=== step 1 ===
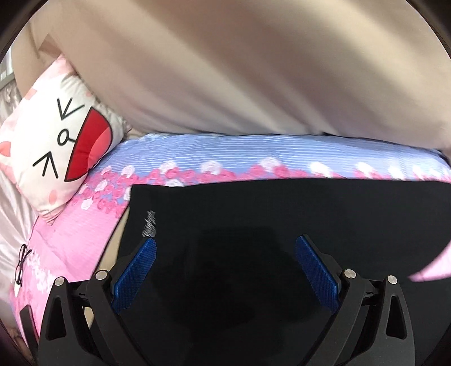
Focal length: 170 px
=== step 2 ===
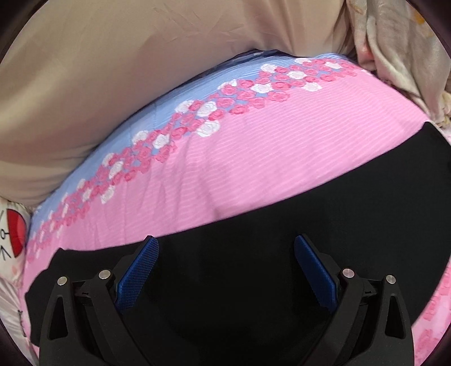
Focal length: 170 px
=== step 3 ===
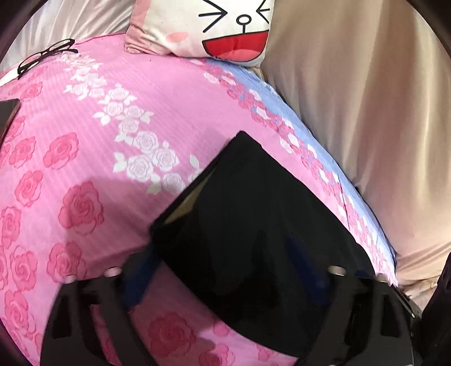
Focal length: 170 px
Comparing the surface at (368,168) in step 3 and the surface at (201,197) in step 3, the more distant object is the surface at (368,168) in step 3.
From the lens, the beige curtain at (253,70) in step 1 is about 21cm away.
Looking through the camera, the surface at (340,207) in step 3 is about 34cm away.
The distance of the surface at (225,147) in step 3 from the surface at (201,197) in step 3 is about 9cm.
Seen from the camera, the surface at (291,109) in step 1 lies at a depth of 27cm.
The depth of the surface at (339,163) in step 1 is 28cm.
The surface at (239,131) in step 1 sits 35cm from the camera.
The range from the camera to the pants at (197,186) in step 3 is 16cm.
